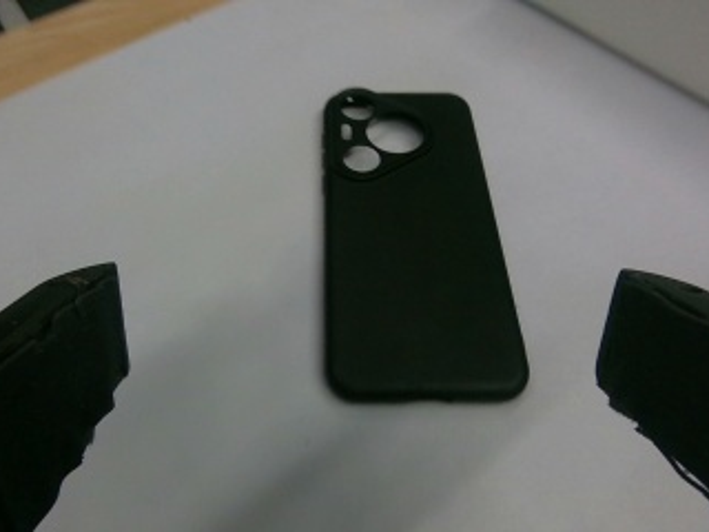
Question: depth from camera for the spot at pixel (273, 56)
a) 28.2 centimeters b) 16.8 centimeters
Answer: a

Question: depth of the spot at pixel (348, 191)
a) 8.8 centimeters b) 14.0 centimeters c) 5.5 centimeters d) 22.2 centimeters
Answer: d

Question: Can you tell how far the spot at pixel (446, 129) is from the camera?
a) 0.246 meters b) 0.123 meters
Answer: a

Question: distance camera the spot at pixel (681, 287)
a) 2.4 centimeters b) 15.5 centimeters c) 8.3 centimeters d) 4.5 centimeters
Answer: c

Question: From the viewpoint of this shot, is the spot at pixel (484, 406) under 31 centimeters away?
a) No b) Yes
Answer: b

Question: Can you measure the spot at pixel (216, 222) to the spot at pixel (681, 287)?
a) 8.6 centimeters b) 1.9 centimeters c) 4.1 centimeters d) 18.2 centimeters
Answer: d

